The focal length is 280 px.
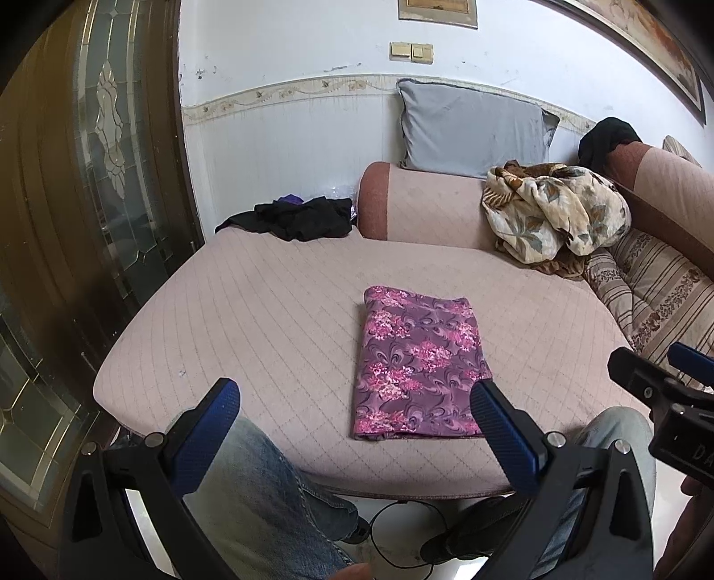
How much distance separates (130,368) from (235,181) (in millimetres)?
1039

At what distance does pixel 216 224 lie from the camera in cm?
129.0

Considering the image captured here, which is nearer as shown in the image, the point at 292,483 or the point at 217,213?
the point at 292,483

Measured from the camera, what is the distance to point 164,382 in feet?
1.29

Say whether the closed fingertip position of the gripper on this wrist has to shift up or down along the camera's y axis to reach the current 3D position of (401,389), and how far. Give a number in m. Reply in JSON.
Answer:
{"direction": "down", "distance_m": 0.096}

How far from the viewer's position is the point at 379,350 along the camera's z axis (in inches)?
16.57

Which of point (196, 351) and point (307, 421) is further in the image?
point (196, 351)

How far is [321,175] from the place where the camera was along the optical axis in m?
1.09

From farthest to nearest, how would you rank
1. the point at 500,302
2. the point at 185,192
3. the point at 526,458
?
the point at 185,192 → the point at 500,302 → the point at 526,458

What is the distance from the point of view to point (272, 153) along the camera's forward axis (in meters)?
1.06

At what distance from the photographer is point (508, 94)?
749 millimetres

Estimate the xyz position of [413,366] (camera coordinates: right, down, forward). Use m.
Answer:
(0.089, 0.106, 0.408)

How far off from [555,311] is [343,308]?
0.53m

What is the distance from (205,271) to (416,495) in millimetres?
748

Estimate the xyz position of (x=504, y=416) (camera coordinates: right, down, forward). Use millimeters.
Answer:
(52, 41, 79)

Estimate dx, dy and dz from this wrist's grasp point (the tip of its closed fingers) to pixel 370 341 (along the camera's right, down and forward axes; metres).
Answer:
(0.023, 0.035, 0.305)

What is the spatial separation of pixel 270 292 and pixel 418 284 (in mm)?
359

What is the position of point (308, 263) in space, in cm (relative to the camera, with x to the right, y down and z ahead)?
(-13.0, -9.3, 73.4)

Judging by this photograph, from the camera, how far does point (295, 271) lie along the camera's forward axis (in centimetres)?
69.9

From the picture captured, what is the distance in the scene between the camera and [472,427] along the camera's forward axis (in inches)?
12.96

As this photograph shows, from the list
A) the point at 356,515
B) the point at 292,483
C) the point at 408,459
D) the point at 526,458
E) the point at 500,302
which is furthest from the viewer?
the point at 500,302

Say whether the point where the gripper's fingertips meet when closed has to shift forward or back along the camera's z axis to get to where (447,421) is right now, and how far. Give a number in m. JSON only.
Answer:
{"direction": "forward", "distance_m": 0.205}

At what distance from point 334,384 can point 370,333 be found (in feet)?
0.34

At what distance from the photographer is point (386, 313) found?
0.47 meters

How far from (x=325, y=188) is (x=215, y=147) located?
23.88 inches

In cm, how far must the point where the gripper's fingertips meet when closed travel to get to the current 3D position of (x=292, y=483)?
20.3

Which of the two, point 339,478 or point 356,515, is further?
point 356,515
